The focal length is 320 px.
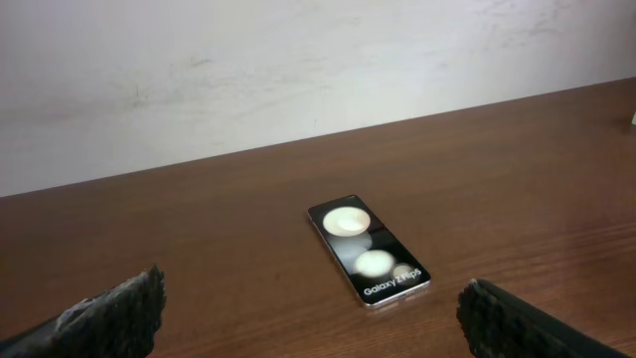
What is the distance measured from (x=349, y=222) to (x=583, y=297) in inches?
8.89

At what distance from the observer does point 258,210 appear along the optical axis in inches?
17.19

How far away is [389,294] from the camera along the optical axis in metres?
0.290

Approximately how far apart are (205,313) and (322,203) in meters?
0.192

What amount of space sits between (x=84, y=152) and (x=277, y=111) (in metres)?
0.341

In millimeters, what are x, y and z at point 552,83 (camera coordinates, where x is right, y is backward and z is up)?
(507, -693, 210)

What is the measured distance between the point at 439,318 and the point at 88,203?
52.9 cm

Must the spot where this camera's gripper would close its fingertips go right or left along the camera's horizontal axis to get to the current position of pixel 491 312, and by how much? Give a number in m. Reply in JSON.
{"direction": "right", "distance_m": 0.046}

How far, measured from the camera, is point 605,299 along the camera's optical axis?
10.48 inches

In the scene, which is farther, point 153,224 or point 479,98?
point 479,98

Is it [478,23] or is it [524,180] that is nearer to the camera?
[524,180]

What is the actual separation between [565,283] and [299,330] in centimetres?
23.9

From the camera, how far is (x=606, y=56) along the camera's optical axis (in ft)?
2.263

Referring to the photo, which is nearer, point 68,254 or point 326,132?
point 68,254

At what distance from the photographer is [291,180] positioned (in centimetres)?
49.6

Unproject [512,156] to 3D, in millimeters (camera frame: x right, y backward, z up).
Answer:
(294, -486, 35)

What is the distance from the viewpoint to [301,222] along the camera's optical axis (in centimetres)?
40.4

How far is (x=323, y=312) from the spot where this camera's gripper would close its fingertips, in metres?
0.209

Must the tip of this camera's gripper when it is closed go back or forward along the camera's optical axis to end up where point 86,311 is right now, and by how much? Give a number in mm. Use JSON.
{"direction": "back", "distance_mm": 26}

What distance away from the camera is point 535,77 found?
67.6cm

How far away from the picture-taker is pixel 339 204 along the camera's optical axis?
0.418m

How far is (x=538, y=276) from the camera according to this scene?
0.293m

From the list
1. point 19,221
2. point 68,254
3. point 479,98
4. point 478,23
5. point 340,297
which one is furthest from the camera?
point 479,98

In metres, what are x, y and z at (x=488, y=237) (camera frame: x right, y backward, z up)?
(0.182, -0.344, -0.061)

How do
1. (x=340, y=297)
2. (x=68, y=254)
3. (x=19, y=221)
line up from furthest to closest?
(x=19, y=221)
(x=68, y=254)
(x=340, y=297)

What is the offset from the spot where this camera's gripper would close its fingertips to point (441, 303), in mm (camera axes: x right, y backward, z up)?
(109, -185, -74)

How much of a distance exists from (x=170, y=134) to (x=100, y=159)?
12.9cm
